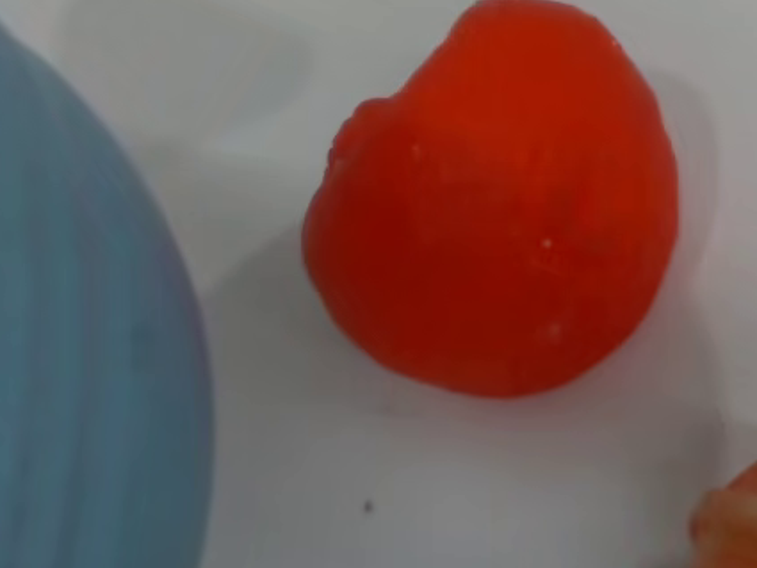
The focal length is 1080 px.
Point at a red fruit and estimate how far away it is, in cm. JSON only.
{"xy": [490, 234], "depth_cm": 21.2}
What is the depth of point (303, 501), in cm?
24.9
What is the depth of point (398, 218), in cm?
21.6
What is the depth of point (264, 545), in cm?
24.7
